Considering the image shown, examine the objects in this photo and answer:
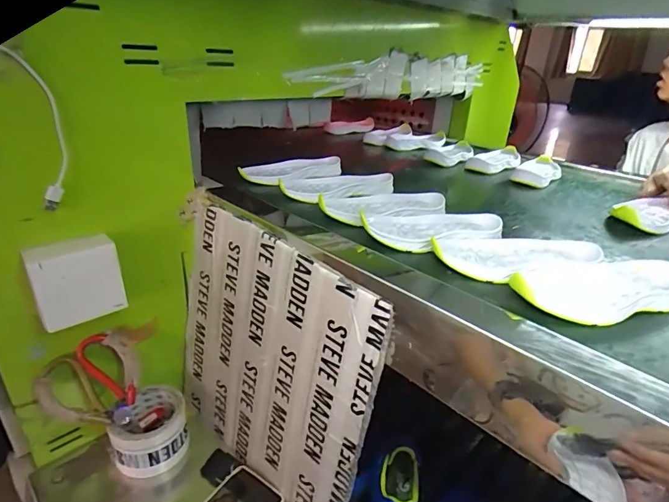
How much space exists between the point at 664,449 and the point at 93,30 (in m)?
0.737

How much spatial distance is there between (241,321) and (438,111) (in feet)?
2.508

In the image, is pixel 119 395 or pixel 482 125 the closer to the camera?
pixel 119 395

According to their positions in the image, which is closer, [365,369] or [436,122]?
[365,369]

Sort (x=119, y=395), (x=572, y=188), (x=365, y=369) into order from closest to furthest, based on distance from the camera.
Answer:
(x=365, y=369)
(x=119, y=395)
(x=572, y=188)

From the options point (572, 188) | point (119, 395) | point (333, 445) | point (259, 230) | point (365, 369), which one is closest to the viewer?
point (365, 369)

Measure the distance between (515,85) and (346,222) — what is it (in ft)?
2.891

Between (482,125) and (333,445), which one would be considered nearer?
(333,445)

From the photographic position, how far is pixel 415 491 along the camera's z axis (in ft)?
1.766

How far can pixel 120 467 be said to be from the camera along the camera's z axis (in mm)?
541

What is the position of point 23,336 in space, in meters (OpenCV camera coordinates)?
(-0.358, 0.098, 0.470)

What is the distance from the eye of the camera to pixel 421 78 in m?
0.816

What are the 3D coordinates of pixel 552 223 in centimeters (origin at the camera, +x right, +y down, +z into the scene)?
(29.0, -3.6, 54.4)

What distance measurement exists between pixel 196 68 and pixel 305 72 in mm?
190

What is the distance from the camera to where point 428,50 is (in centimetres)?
113.3

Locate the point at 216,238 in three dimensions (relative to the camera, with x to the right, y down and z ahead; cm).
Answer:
(-15.9, -1.7, 55.1)

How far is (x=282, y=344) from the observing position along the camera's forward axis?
0.479m

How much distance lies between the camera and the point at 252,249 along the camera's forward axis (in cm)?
49.5

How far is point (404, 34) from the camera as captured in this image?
1091 mm

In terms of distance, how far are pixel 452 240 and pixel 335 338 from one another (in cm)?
17.0

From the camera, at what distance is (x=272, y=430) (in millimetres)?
513

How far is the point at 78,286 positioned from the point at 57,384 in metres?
0.176

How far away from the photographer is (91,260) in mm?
459
